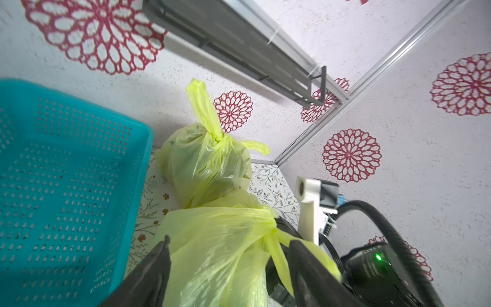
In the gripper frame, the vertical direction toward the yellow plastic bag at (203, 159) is down.
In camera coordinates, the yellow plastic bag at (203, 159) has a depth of 12.1 inches.
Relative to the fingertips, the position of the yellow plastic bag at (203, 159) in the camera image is higher.
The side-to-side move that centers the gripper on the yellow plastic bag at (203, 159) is 2.1 inches left.
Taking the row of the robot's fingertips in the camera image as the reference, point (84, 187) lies above it.
